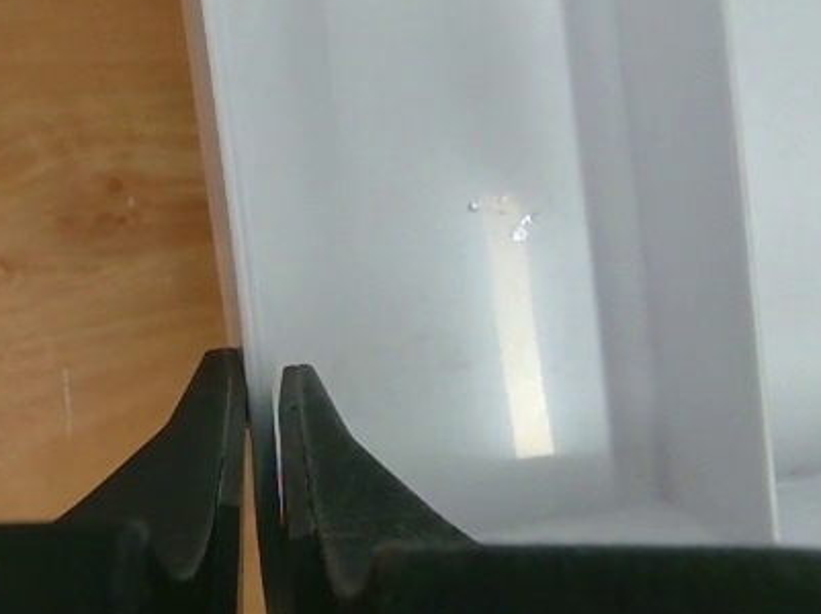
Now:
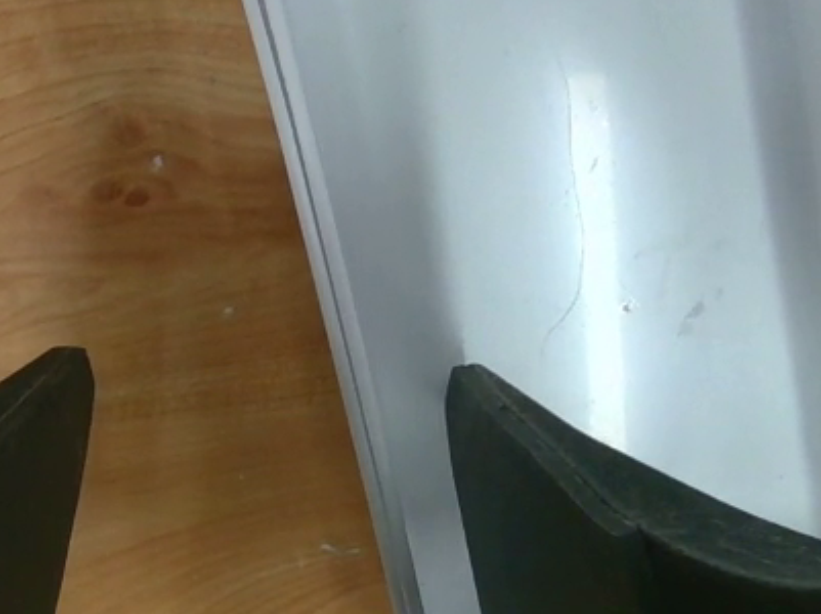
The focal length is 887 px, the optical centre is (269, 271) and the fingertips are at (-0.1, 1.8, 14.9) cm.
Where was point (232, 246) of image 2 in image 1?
[169, 244]
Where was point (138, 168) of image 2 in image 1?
[121, 205]
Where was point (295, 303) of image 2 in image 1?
[202, 274]
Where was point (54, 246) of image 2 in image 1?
[73, 249]
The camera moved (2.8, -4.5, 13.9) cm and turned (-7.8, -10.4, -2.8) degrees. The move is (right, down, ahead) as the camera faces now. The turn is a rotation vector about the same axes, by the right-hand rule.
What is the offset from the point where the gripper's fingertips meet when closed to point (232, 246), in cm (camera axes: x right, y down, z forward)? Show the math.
Same point in image 1: (169, 244)
Lens distortion: small
With the camera's turn undone = (169, 244) rotated by (7.8, 10.4, 2.8) degrees = (335, 121)
Parallax in y = 121 - 246 = -125 px
Pixels from centre = 121 - 271 = -150 px
Depth = (focal length * move down - pixels from centre * move ahead) / parallax = (887 * (-4.5) - (-150) * 13.9) / (-125) = (-3991.5 - (-2085)) / (-125) = -1906.5 / (-125) = 15.3 cm
Right of the camera = (x - centre x) * depth / focal length = (232 - 269) * 15.3 / 887 = -0.6 cm
Down from the camera = (y - centre y) * depth / focal length = (246 - 271) * 15.3 / 887 = -0.4 cm
From the fingertips = (right, down, depth) - fingertips = (-0.6, -0.4, 15.3) - (-0.1, 1.8, 14.9) = (-0.5, -2.2, 0.4) cm
Between the fingers? no
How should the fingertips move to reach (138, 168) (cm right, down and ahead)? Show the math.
Same point in image 1: (121, 205)
Lens distortion: small
With the camera's turn undone = (121, 205) rotated by (7.8, 10.4, 2.8) degrees = (289, 80)
Parallax in x = 289 - 138 = 151 px
Pixels from centre = 289 - 269 = 20 px
Depth = (focal length * move right - pixels from centre * move ahead) / parallax = (887 * 2.8 - 20 * 13.9) / 151 = (2483.6 - 278) / 151 = 2205.6 / 151 = 14.6 cm
Right of the camera = (x - centre x) * depth / focal length = (138 - 269) * 14.6 / 887 = -2.2 cm
Down from the camera = (y - centre y) * depth / focal length = (168 - 271) * 14.6 / 887 = -1.7 cm
From the fingertips = (right, down, depth) - fingertips = (-2.2, -1.7, 14.6) - (-0.1, 1.8, 14.9) = (-2.1, -3.5, -0.3) cm
Between the fingers? no
